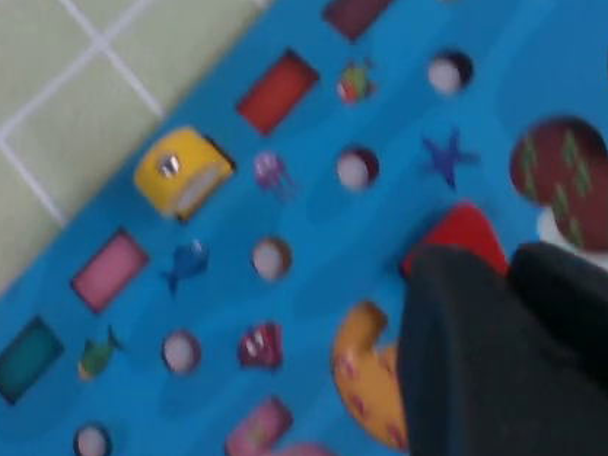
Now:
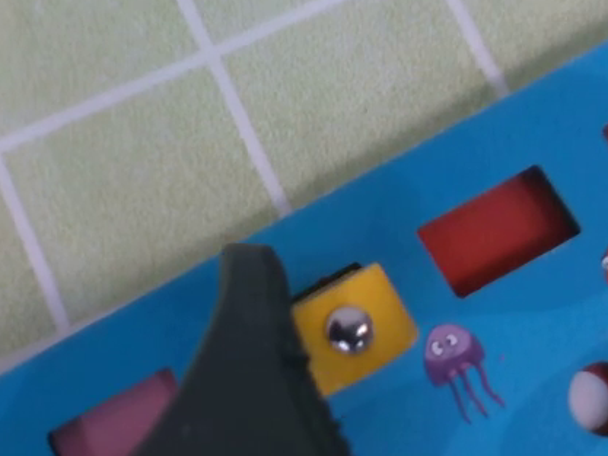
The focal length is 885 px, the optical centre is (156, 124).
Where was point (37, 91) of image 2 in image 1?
[11, 96]
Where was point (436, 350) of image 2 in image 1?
[259, 170]
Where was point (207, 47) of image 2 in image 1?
[98, 38]
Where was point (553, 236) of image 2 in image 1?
[306, 84]
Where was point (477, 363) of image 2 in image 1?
[283, 170]
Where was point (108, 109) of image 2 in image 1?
[53, 93]
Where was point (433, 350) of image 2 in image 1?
[258, 171]
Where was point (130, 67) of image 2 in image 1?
[58, 65]
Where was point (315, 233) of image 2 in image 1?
[178, 126]
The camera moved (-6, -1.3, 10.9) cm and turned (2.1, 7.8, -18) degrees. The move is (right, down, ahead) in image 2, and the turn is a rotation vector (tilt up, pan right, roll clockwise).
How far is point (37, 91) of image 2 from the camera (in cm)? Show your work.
Same point in image 1: (11, 96)
Lens distortion: small
Corrected for the turn = (11, 96) rotated by (-2.1, -7.8, 18) degrees = (-103, 64)
Disparity in x = -103 - 37 = -140 px
Pixels from centre = -103 - 156 = -259 px
Depth = (focal length · move right - pixels from centre · move ahead) / disparity = (885 · (-6) - (-259) · 10.9) / (-140) = (-5310 - (-2823.1)) / (-140) = -2486.9 / (-140) = 17.8 cm
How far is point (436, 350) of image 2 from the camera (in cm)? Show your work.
Same point in image 1: (259, 170)
Lens distortion: small
Corrected for the turn = (259, 170) rotated by (-2.1, -7.8, 18) degrees = (116, 213)
Disparity in x = 116 - 436 = -320 px
Pixels from centre = 116 - 156 = -40 px
Depth = (focal length · move right - pixels from centre · move ahead) / disparity = (885 · (-6) - (-40) · 10.9) / (-320) = (-5310 - (-436)) / (-320) = -4874 / (-320) = 15.2 cm
